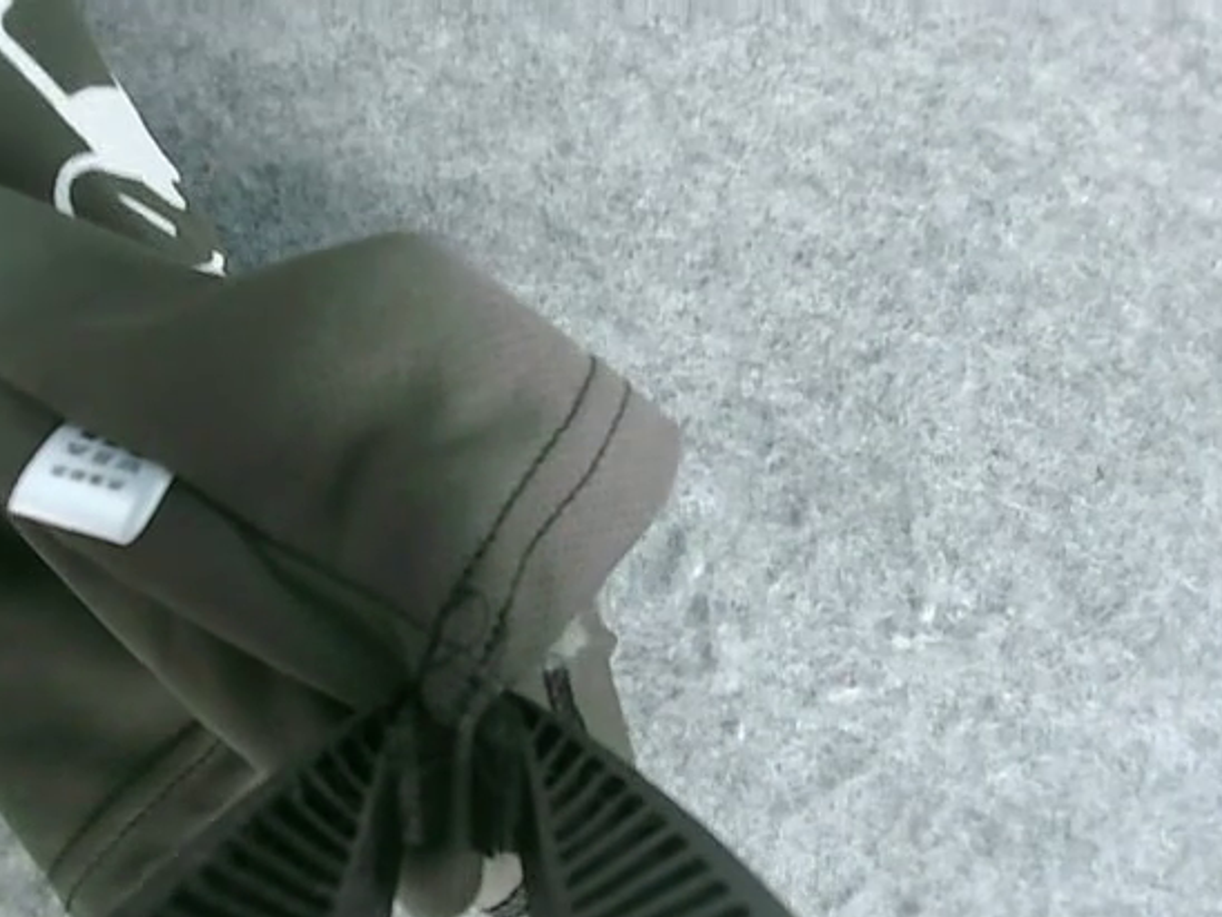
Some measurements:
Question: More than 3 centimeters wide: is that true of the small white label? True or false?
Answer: false

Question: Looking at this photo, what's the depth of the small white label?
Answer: approx. 13.8 centimeters

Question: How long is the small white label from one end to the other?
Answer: approx. 1.9 centimeters

